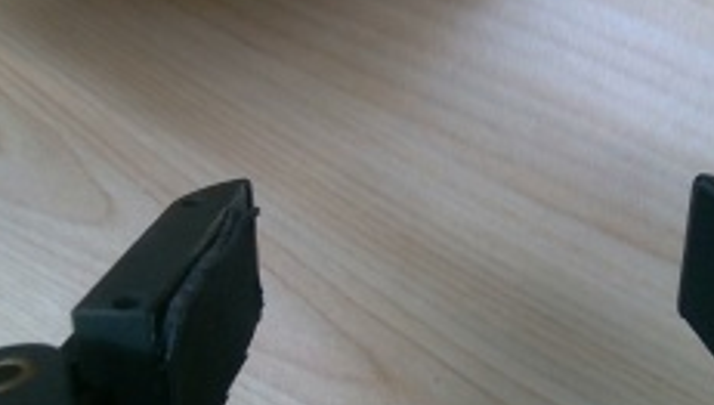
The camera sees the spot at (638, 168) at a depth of 6 inches.
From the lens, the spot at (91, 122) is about 7 inches away.
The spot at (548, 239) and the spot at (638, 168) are 1 inch apart.
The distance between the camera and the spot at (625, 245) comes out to 6 inches.
